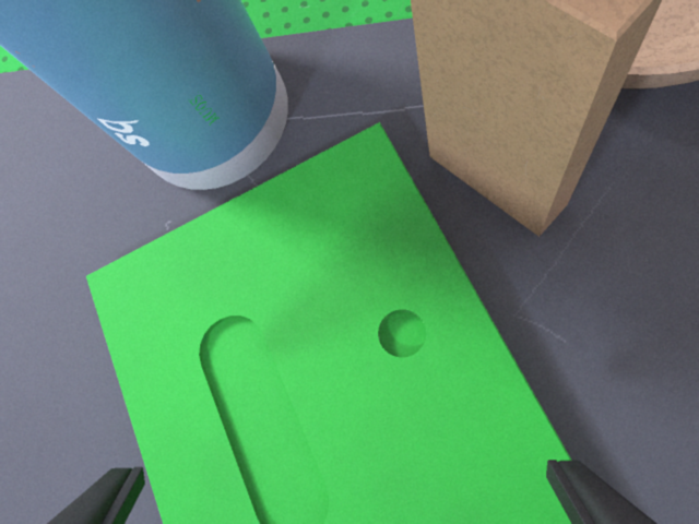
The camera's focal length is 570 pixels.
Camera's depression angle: 71°
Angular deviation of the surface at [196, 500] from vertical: 90°
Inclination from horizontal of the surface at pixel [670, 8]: 0°
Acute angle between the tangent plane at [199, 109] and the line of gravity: 0°
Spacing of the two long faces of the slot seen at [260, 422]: 0.9 in
